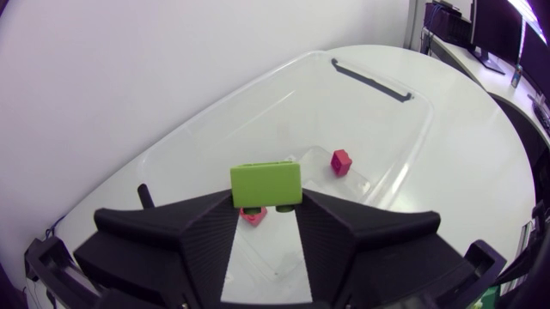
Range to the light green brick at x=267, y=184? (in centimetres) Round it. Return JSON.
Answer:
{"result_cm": 9}
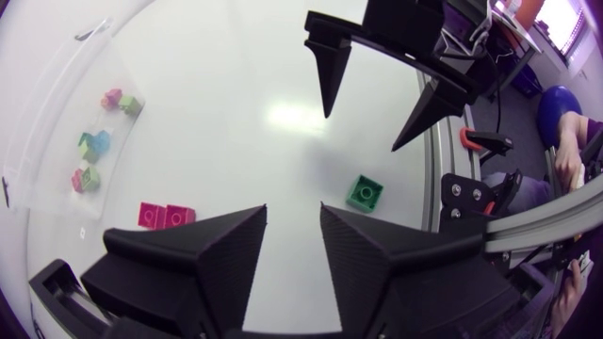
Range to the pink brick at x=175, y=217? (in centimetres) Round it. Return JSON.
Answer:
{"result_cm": 22}
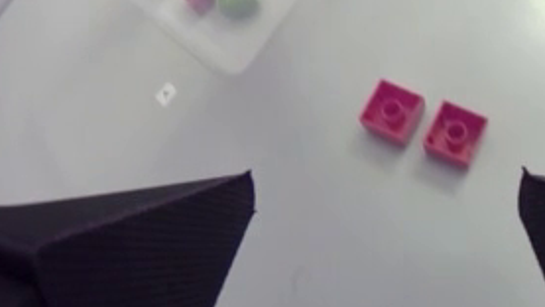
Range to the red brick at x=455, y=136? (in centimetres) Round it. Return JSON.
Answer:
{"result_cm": 26}
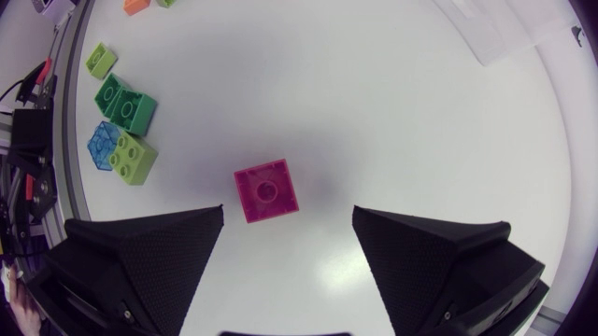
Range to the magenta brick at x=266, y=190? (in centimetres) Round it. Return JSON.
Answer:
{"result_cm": 13}
